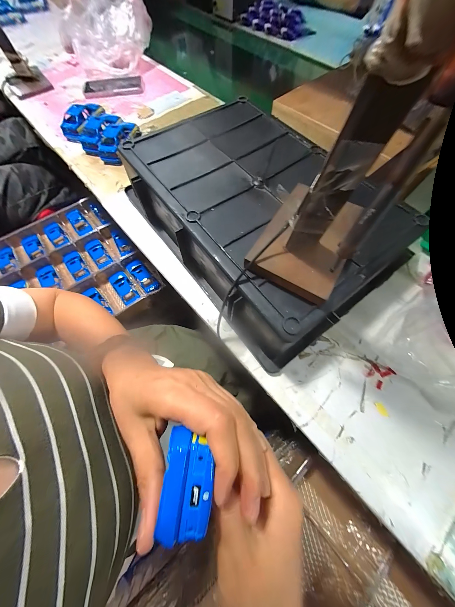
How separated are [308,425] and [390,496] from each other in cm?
10.9

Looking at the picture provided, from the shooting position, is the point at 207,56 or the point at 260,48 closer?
the point at 260,48

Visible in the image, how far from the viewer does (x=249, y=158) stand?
326 mm

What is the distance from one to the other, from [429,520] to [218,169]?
0.52 metres

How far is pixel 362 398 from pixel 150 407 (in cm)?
27.7

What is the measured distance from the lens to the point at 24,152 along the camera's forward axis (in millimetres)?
718

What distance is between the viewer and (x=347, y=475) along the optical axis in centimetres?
23.4

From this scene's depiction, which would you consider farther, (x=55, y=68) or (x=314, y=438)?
(x=55, y=68)

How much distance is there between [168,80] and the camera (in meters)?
0.62

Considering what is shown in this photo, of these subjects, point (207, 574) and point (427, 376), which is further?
point (207, 574)

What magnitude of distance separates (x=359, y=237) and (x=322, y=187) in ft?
0.19

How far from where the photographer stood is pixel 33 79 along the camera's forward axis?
1.933ft

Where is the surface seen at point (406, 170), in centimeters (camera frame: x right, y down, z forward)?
(9.0, -6.7, 10.0)

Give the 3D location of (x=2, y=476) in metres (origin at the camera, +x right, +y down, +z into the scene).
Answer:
(-0.146, 0.112, 0.128)

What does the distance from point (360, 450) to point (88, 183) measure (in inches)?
26.72

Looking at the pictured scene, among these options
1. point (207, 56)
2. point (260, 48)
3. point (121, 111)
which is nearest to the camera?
point (121, 111)

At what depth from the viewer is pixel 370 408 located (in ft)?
0.86

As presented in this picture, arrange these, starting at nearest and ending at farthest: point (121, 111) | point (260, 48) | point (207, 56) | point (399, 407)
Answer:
point (399, 407)
point (121, 111)
point (260, 48)
point (207, 56)

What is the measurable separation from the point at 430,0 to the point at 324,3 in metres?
1.55

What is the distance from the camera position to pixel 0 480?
127mm

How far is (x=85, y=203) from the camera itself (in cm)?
67.9

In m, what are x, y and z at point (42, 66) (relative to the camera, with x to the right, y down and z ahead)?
(-0.617, -0.791, 0.660)

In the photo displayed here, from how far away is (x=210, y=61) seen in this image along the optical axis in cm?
100.9
